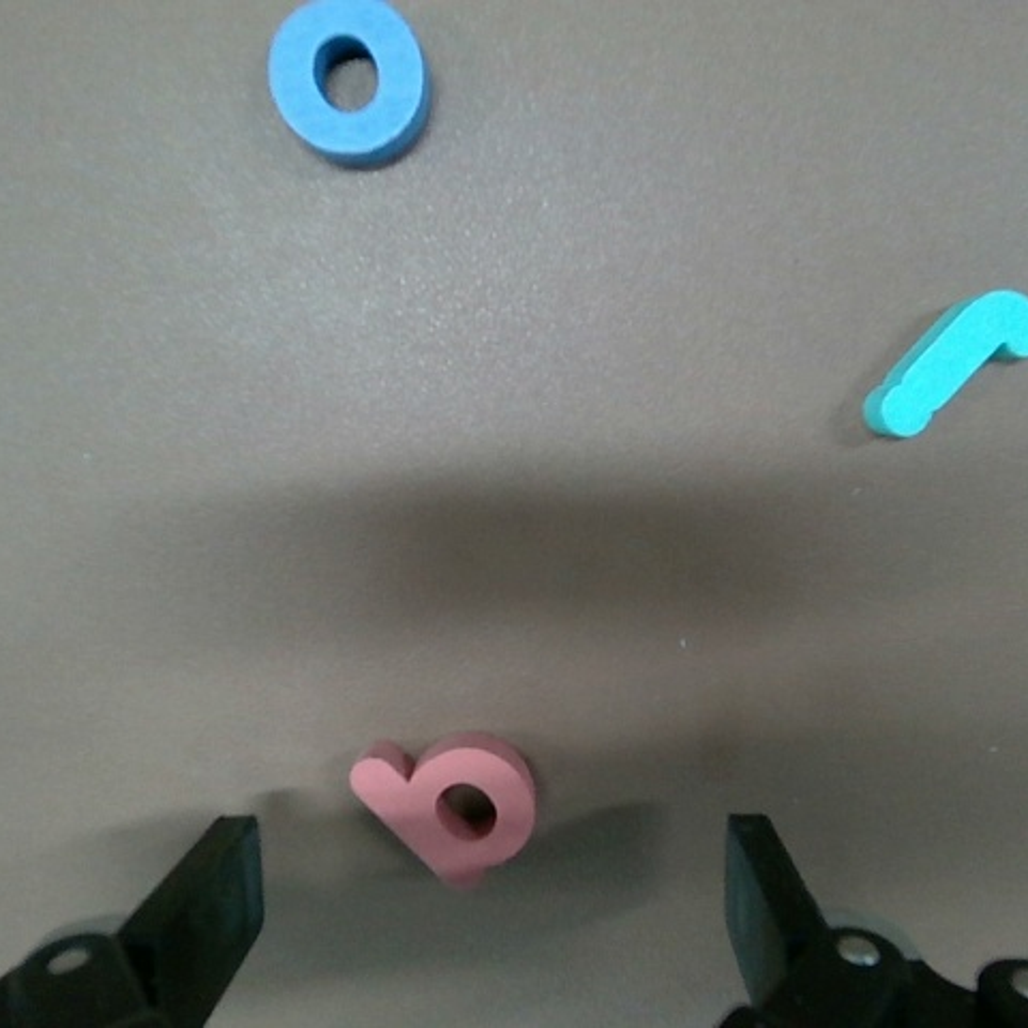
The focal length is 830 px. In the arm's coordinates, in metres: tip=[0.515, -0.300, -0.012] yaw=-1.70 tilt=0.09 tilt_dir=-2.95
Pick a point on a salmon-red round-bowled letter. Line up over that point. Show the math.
Salmon-red round-bowled letter: at (448, 806)
Where the gripper would land: (494, 837)
Error right in the picture: about -0.008 m
Error up in the picture: about 0.009 m
Picture right, in the arm's axes = (cos(yaw), sin(yaw)) = (cos(-1.70), sin(-1.70)) = (-0.129, -0.992)
Picture up, in the arm's axes = (-sin(yaw), cos(yaw)) = (0.992, -0.129)
Move = error right * picture right + error up * picture up = -0.008 * (-0.129, -0.992) + 0.009 * (0.992, -0.129) = (0.010, 0.007) m
New position = tip + move = (0.515, -0.300) + (0.010, 0.007) = (0.525, -0.293) m
Distance to move = sqrt(0.010^2 + 0.007^2) = 0.012 m
Already lined up (within 0.02 m)? 0.012 < 0.02, so yes
